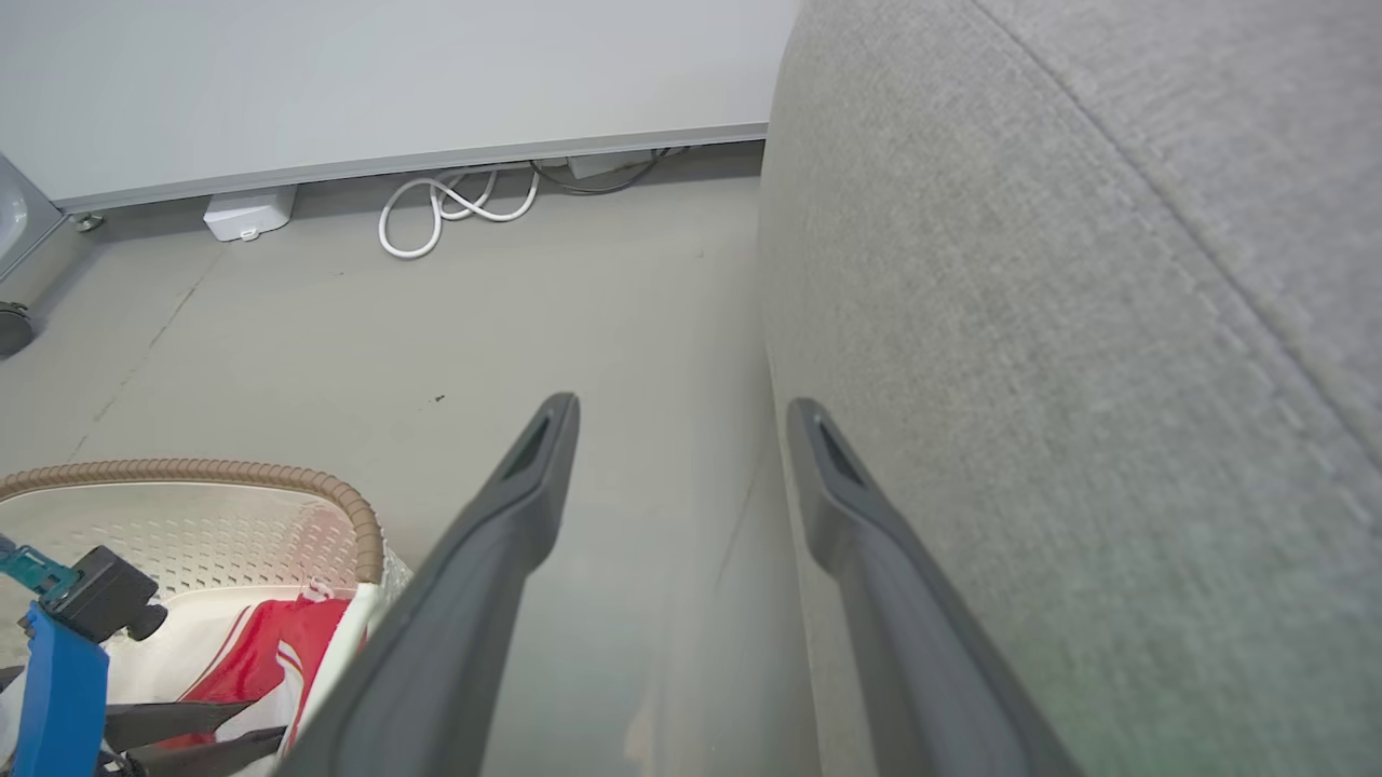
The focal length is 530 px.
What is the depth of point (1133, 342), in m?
0.084
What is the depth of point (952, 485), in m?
0.112
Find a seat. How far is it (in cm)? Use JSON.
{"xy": [1079, 323], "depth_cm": 9.2}
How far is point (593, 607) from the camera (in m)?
0.374
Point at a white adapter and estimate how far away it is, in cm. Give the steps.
Pixel: (249, 209)
Opposite edges: (204, 221), (292, 210)
Size in pixels = √((292 - 204)² + (221 - 210)²) = 89 px
Actual size ≈ 10.3 cm
Depth = focal length × actual size / size in pixels = 530 × 10.3 / 89 = 61.3 cm
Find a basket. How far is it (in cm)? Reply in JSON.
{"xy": [215, 474], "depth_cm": 27.5}
